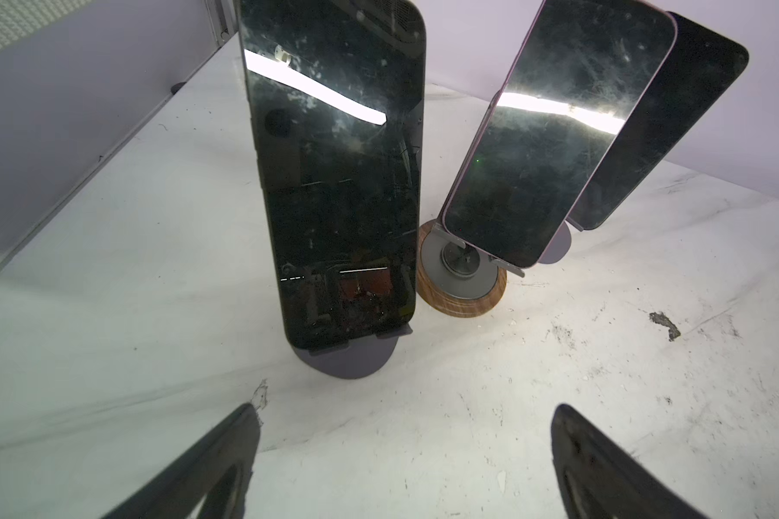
**Question:** Someone wants to drag the dark phone located at (x=598, y=46) to the glossy black phone located at (x=335, y=56). Do they drag it right or left in the picture?
**Answer:** left

**Question:** Can you tell me whether the gripper should move up or down in the image to get away from the glossy black phone located at (x=335, y=56)?
**Answer:** down

